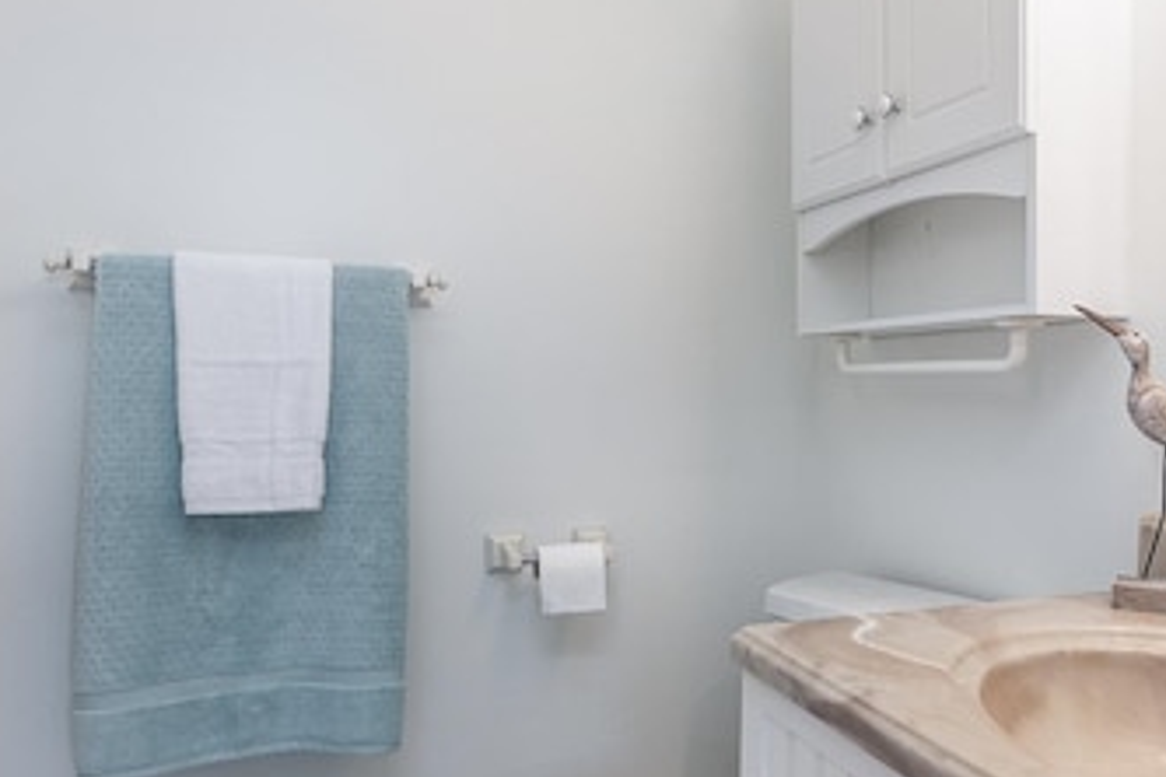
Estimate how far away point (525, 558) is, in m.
1.68
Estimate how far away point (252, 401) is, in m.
1.45
